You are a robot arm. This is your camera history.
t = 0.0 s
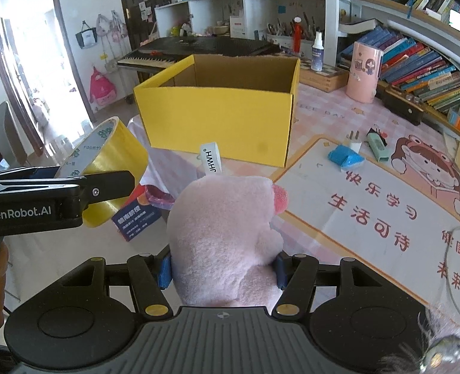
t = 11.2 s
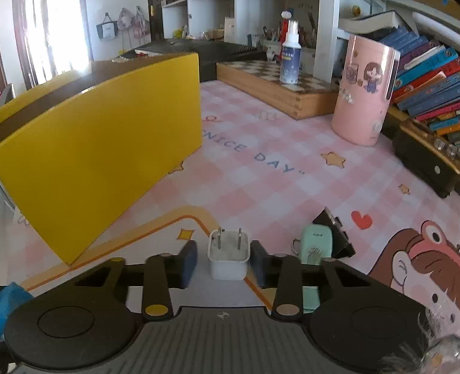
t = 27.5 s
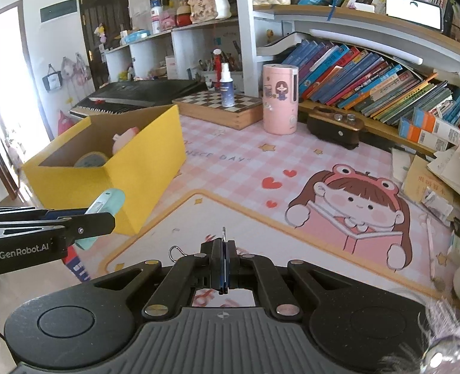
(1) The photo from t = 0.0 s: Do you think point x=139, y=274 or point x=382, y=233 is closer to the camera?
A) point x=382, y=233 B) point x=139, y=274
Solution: B
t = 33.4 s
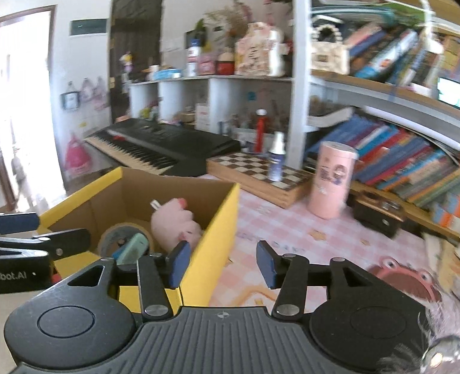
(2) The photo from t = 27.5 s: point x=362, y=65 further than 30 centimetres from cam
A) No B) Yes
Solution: B
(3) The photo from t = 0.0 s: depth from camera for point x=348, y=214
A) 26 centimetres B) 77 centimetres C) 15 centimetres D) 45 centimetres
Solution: A
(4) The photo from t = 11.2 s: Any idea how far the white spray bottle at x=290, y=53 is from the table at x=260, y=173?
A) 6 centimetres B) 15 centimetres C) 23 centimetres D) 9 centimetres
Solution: C
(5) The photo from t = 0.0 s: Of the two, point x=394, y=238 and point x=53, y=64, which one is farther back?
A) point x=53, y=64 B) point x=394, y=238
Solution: A
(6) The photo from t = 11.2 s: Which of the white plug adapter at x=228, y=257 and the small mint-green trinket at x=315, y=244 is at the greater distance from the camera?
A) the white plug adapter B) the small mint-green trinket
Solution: B
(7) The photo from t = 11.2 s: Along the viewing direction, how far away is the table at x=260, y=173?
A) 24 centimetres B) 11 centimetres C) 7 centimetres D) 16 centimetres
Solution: A
